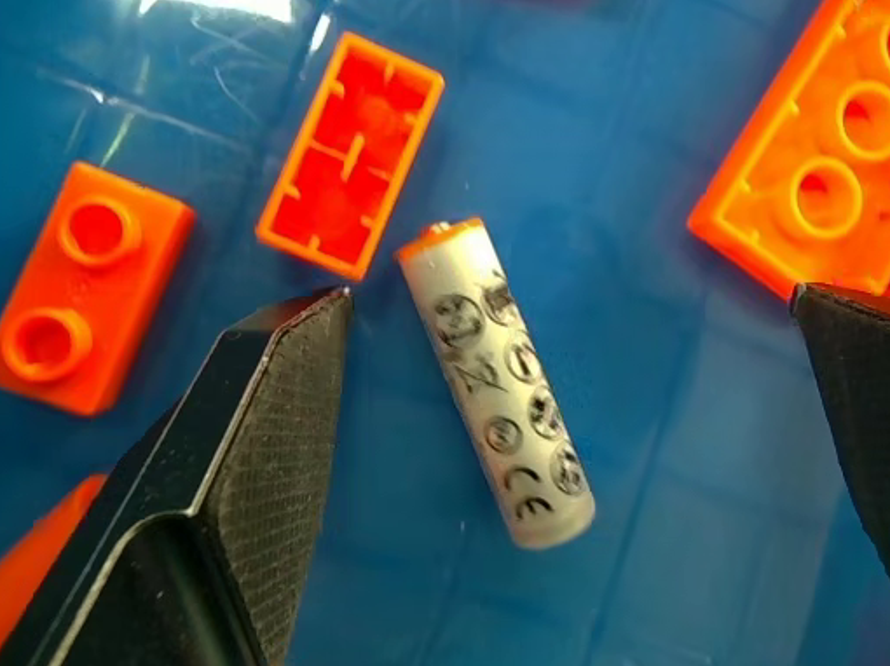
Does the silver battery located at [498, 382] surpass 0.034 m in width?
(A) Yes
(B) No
(B)
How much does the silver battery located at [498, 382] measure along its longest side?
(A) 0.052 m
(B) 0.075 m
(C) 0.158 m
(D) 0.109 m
(A)
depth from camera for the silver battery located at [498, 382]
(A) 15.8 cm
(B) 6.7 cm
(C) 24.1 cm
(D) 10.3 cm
(D)
